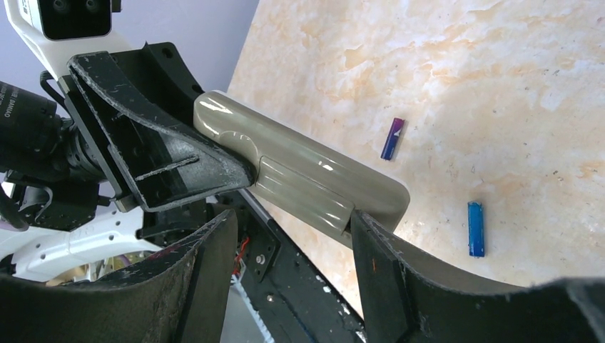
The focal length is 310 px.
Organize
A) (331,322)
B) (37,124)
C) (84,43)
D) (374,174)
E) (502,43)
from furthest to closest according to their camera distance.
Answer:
(331,322) → (502,43) → (37,124) → (84,43) → (374,174)

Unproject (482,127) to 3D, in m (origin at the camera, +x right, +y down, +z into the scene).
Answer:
(0.149, -0.038, 0.253)

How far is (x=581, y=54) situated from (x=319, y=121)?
0.260m

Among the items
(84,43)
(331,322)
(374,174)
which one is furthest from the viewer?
(331,322)

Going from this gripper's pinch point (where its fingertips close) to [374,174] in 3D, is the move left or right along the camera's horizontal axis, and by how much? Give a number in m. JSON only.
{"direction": "right", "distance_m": 0.039}

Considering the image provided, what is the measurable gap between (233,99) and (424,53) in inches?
8.77

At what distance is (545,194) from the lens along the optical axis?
0.703 feet

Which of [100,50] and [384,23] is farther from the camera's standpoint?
[384,23]

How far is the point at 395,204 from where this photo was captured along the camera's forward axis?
0.148m

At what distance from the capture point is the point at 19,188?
0.937 ft

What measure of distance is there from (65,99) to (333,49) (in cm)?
31.6

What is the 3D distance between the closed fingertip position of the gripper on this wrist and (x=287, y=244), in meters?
0.275

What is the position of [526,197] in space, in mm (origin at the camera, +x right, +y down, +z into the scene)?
(163, 17, 222)

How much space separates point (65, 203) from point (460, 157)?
0.346 m

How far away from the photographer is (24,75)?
507 millimetres

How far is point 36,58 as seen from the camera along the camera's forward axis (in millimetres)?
506

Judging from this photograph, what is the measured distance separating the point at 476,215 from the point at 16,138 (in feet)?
1.131

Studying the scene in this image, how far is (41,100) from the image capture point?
22.7cm

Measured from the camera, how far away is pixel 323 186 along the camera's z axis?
6.17 inches

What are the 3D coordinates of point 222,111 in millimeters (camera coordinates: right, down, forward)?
(-44, -34, 168)

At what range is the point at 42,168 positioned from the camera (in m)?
0.237

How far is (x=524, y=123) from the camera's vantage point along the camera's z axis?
23.1 cm

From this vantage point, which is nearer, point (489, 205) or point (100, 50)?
point (100, 50)

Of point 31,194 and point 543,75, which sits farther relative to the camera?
point 31,194

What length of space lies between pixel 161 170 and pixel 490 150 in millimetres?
244

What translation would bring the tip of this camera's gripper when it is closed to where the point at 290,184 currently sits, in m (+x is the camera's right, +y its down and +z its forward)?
(-0.003, -0.015, 0.016)

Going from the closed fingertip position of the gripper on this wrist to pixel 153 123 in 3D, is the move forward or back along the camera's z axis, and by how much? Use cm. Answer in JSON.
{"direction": "forward", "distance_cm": 2.2}
